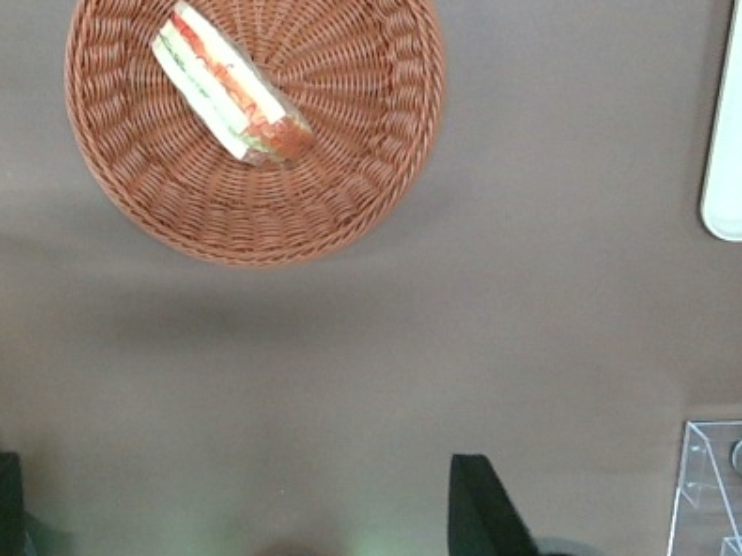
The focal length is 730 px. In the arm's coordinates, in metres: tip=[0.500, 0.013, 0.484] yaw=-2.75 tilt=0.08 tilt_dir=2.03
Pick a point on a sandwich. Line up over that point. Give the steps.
Sandwich: at (230, 85)
Going straight down, the gripper lands at: (275, 156)
Error right in the image ≈ -0.030 m
Error up in the image ≈ 0.066 m
Image right, in the arm's axes = (cos(yaw), sin(yaw)) = (cos(-2.75), sin(-2.75)) = (-0.924, -0.382)
Image up, in the arm's axes = (-sin(yaw), cos(yaw)) = (0.382, -0.924)
Move = error right × image right + error up × image up = -0.030 × (-0.924, -0.382) + 0.066 × (0.382, -0.924) = (0.053, -0.050) m
New position = tip + move = (0.500, 0.013) + (0.053, -0.050) = (0.553, -0.037) m
Length of the move = √(0.053² + (-0.050)²) = 0.073 m
Lined up to begin with (within 0.02 m)? 0.073 ≥ 0.02, so no
